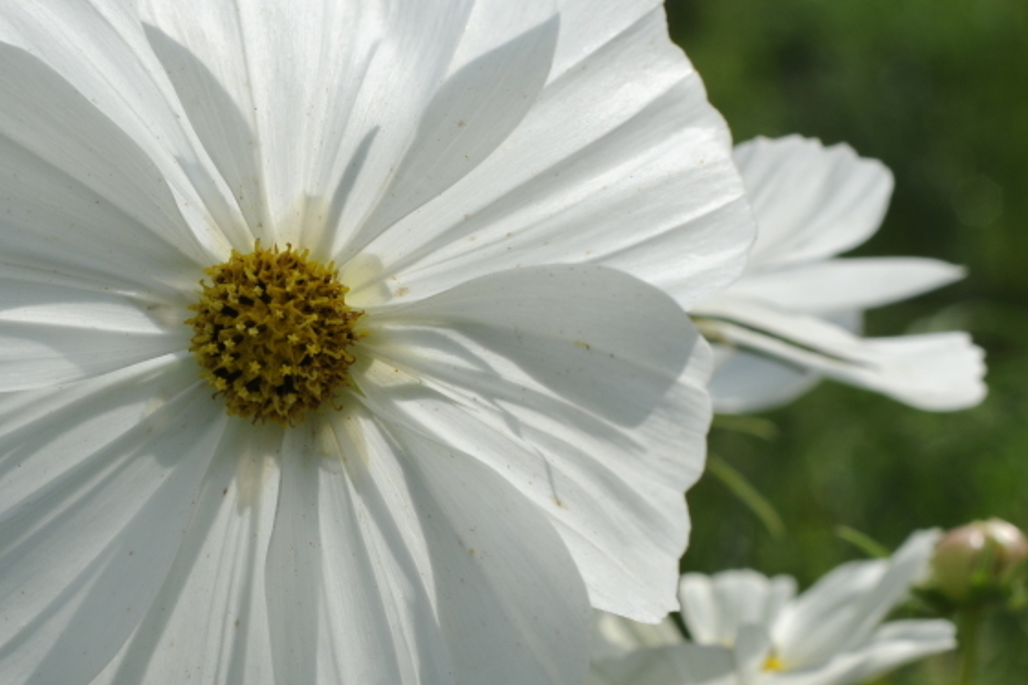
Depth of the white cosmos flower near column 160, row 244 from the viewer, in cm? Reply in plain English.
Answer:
Depth: 22.3 centimetres.
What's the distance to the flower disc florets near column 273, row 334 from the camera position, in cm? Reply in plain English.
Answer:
I'd say 22.1 centimetres.
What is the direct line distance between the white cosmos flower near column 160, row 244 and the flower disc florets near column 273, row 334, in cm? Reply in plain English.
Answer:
About 1.3 centimetres.
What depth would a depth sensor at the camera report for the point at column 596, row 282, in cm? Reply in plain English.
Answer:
Looks like 20.6 centimetres.
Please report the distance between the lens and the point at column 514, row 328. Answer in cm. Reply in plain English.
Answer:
21.4 centimetres or so.
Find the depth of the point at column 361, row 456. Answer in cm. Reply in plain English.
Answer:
That's 22.1 centimetres.
